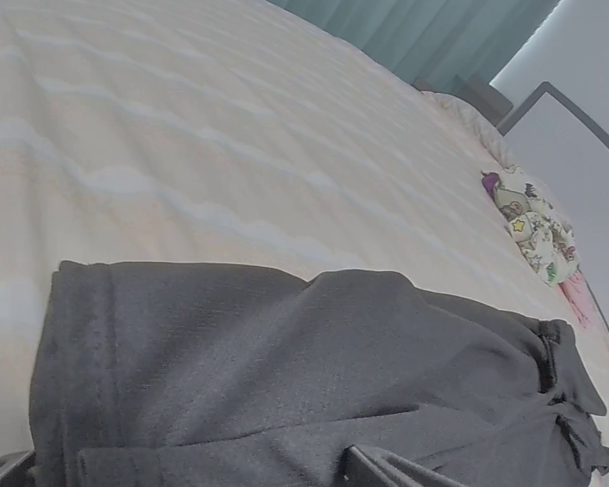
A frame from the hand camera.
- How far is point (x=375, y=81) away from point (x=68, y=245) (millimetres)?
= 888
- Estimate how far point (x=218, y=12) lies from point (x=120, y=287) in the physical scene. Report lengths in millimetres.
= 599
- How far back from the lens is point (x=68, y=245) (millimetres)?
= 99
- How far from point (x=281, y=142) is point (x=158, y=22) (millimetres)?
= 233
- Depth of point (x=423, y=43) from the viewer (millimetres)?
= 1610
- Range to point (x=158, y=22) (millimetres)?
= 325
